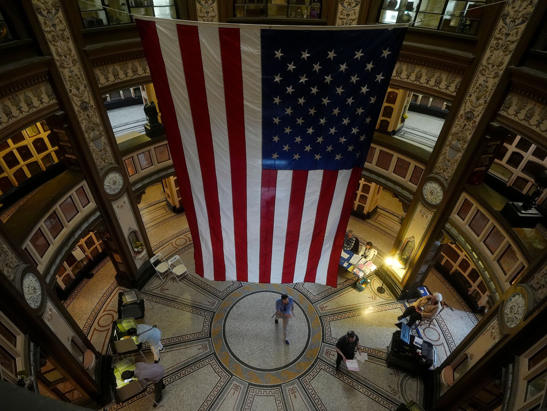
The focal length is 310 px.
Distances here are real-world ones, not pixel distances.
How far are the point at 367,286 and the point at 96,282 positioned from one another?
9.60 meters

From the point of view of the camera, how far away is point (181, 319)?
9.64 metres

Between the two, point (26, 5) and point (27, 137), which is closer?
point (26, 5)

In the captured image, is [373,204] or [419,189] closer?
[419,189]

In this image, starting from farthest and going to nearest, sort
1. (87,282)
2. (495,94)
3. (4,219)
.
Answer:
(87,282) → (4,219) → (495,94)

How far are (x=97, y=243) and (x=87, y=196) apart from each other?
4038 millimetres

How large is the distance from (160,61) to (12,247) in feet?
14.3

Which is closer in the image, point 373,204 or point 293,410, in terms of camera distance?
point 293,410

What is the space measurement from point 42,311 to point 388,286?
9895 mm

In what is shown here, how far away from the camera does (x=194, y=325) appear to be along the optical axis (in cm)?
949

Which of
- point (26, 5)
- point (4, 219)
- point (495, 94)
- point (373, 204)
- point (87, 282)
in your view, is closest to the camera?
point (26, 5)

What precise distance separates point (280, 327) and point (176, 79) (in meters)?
7.86

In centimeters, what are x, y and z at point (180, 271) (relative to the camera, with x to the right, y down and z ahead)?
(-324, 228, 1063)

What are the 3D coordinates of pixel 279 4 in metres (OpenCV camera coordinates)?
(0.15, -5.25, 8.09)

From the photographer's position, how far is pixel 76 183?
7.35 m

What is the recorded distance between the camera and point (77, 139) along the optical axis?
6.96m

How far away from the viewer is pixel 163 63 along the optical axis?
13.6ft

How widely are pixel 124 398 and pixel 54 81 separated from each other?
698cm

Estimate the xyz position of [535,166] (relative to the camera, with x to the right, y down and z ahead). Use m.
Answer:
(6.43, -0.97, 7.84)

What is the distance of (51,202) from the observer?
21.9 feet

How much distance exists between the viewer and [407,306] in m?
10.3

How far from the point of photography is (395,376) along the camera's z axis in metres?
8.55

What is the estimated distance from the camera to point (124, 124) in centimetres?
1240
